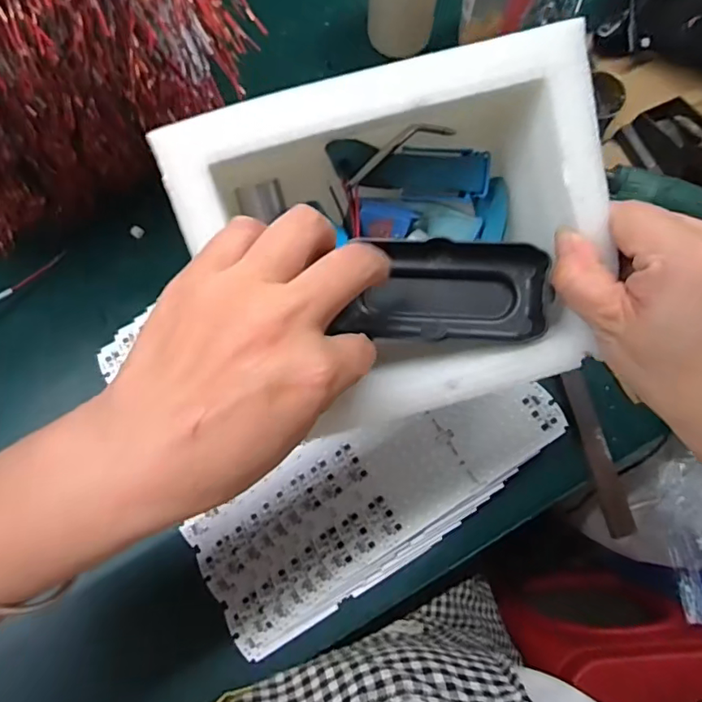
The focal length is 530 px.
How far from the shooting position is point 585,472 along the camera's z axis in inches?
18.29

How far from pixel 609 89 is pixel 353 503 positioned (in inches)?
18.33

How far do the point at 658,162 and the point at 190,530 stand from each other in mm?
561

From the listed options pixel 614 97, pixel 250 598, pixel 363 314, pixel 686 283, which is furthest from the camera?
pixel 614 97

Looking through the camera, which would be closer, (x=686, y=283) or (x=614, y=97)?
(x=686, y=283)

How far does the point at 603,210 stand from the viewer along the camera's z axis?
0.813ft

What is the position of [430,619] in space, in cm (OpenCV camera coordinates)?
(7.8, 26.3, 51.8)

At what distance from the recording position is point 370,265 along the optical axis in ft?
0.700

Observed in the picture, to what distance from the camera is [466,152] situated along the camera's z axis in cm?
29.6

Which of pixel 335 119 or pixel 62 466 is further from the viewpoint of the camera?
pixel 335 119

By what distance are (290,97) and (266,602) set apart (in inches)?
14.76

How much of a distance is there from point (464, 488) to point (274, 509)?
0.518 feet

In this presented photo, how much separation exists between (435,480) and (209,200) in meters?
0.295

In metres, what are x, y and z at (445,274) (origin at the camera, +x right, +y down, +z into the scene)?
(0.051, -0.041, 0.286)

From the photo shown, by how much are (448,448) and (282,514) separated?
0.487 ft

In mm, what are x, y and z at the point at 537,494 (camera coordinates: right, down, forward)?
(169, 130, 480)

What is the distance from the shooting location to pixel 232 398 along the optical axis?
18.7 centimetres

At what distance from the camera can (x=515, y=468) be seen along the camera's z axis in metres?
0.436

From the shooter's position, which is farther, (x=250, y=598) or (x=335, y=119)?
(x=250, y=598)

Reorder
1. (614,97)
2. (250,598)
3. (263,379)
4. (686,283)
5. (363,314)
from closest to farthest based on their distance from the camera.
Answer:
1. (263,379)
2. (686,283)
3. (363,314)
4. (250,598)
5. (614,97)

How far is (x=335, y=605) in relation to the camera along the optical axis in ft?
1.424

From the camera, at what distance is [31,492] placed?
0.630 feet

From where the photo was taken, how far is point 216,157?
22.7 cm
